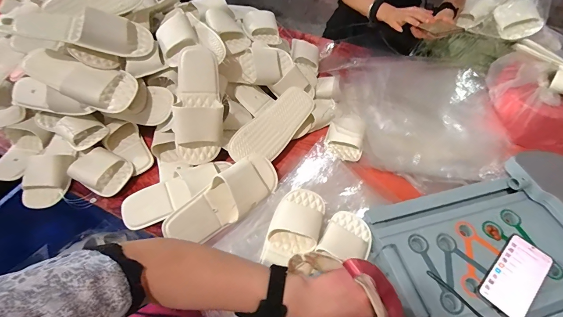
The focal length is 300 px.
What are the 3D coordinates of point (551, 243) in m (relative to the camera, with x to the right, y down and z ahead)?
(0.557, 0.175, 0.610)

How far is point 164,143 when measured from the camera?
780mm

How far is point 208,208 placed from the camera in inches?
25.73

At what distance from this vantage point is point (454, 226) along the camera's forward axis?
62.7cm

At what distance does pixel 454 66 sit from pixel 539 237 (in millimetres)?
624

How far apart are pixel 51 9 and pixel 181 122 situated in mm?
458

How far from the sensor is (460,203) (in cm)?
66.8

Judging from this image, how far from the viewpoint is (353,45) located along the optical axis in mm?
1181

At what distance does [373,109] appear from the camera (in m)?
0.801

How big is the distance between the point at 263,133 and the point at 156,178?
11.86 inches

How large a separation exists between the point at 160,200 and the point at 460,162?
2.456 feet

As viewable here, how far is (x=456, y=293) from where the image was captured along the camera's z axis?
1.770ft

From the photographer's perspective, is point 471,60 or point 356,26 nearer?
point 471,60

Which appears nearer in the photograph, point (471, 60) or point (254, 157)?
point (254, 157)

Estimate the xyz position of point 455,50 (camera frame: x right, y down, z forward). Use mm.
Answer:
(637, -394, 1082)

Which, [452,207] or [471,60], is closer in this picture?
[452,207]

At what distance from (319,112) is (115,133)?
1.880 feet

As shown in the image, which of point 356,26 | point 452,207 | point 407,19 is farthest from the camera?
point 356,26

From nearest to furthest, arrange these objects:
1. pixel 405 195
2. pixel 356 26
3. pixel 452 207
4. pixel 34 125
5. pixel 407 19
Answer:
pixel 452 207
pixel 405 195
pixel 34 125
pixel 407 19
pixel 356 26

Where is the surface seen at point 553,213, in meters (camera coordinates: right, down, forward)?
(0.575, 0.116, 0.625)

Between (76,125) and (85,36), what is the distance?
0.766 feet

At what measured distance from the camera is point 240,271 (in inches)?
14.77

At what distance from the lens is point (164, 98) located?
0.750 meters
